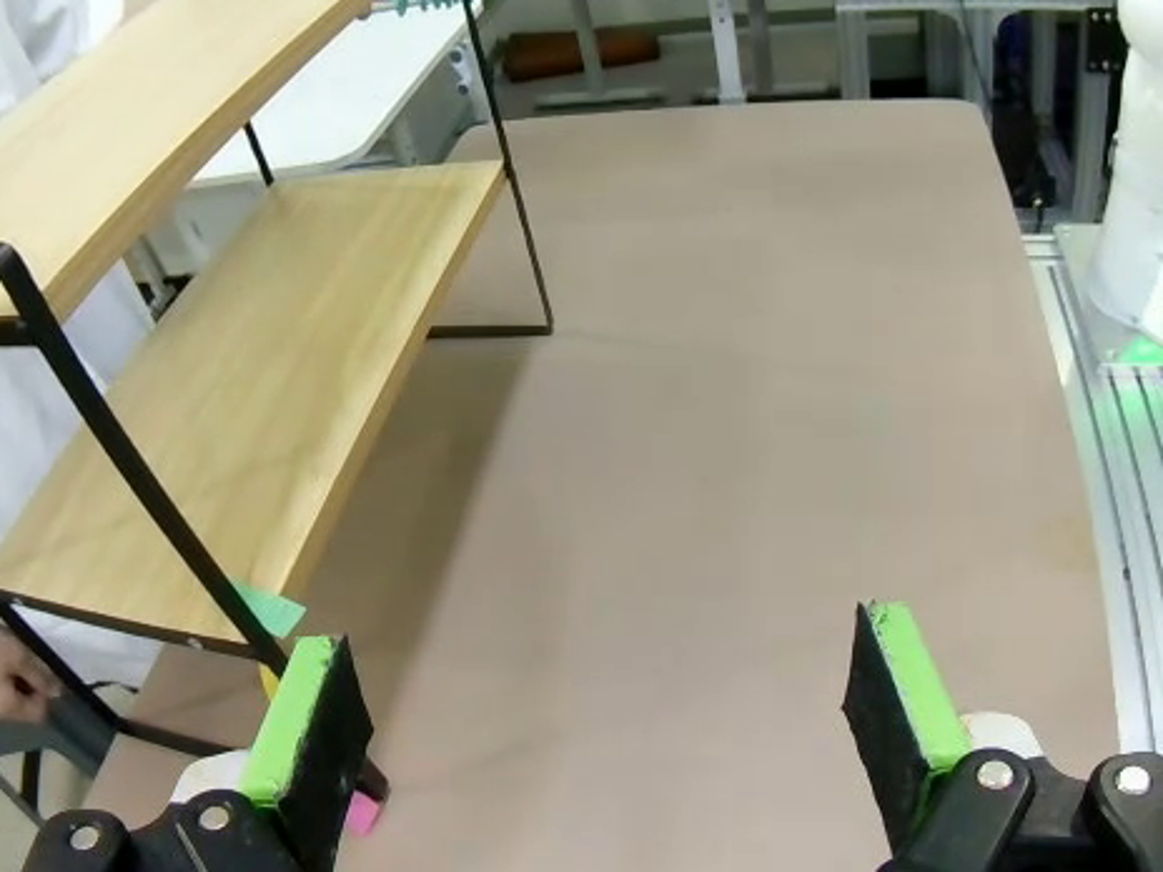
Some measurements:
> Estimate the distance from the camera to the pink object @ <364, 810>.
roughly 45.8 centimeters
